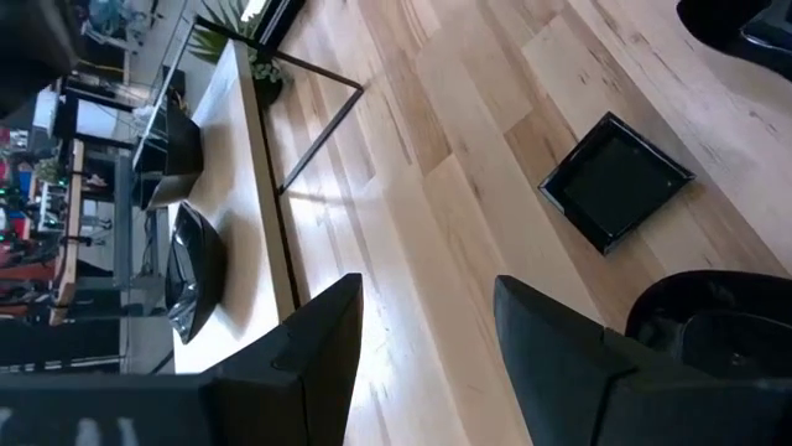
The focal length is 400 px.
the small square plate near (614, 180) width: 6.5 centimeters
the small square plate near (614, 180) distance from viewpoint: 24.9 centimeters
